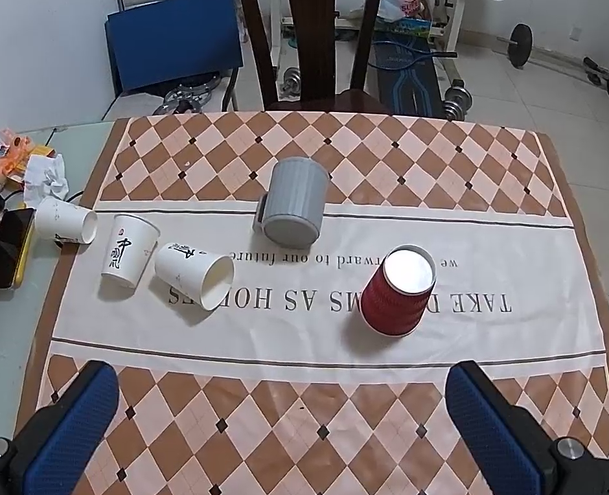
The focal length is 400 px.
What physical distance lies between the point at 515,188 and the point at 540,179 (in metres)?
0.073

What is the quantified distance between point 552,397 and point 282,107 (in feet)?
3.499

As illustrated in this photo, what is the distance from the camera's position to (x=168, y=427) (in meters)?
0.415

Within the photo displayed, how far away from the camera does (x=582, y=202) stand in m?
1.497

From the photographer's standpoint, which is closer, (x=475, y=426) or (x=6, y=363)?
(x=475, y=426)

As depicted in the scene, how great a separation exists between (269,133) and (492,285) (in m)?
0.437

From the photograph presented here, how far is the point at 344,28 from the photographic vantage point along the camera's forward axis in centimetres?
205.0

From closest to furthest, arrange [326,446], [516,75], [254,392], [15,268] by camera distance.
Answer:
1. [326,446]
2. [254,392]
3. [15,268]
4. [516,75]

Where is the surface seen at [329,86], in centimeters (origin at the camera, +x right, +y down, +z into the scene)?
(8.2, -50.0, 116.4)

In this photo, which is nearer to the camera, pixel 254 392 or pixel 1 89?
pixel 254 392

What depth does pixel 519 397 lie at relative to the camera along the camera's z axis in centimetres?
43.1

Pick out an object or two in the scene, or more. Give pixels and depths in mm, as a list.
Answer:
- white paper cup (129, 259): 480 mm
- red paper cup (397, 292): 404 mm
- grey mug (295, 210): 488 mm
- table (310, 455): 404 mm
- wooden chair (313, 22): 999 mm

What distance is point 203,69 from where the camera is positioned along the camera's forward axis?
1.204 m

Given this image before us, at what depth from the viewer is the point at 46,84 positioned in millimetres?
799

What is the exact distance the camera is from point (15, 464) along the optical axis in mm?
60

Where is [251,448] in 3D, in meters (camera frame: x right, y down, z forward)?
(-0.057, 0.228, 0.407)

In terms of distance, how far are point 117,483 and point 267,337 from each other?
265 millimetres

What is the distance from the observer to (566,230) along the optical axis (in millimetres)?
565
